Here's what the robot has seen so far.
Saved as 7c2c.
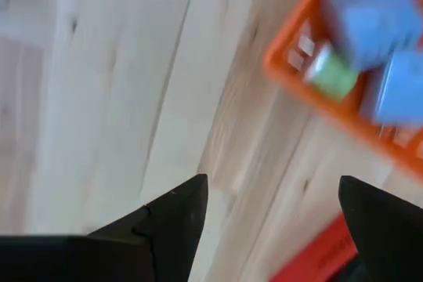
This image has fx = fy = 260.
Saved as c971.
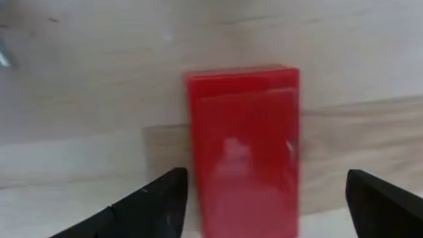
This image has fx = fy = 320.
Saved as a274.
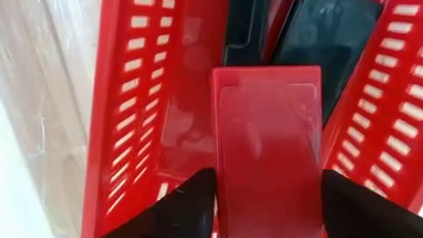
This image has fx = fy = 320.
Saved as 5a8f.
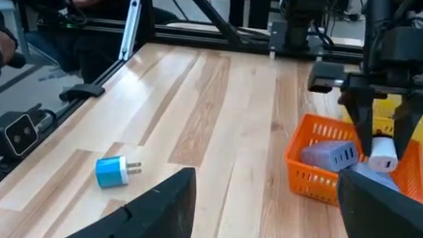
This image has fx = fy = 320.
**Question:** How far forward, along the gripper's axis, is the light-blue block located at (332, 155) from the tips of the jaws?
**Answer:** Around 0.250 m to go.

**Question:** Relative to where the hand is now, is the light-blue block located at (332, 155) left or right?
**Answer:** Easy: right.

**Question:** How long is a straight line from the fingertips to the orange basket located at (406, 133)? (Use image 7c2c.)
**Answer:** The orange basket located at (406, 133) is 0.164 m away.

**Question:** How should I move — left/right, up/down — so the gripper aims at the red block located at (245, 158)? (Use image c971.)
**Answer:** Just 0.008 m to the left and 0.014 m up.

